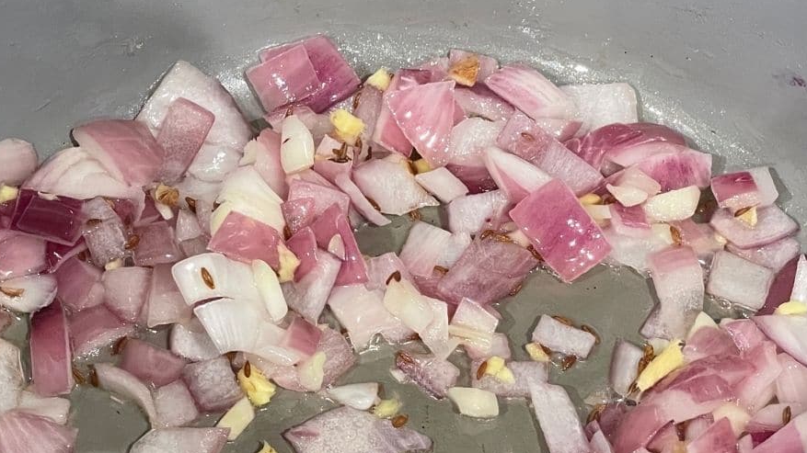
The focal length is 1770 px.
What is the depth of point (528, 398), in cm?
36.1
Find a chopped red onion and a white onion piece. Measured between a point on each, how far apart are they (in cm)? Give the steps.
Chopped red onion: at (350, 445), depth ≈ 35.3 cm
White onion piece: at (213, 278), depth ≈ 36.1 cm
Offset across the image ≈ 4.4 cm
Depth offset = 36.1 - 35.3 = 0.8 cm
Straight-line distance = √(offset across the image² + depth offset²) = √(4.4² + 0.8²) = 4.5 cm
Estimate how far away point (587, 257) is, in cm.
37.1
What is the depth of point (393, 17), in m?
0.399
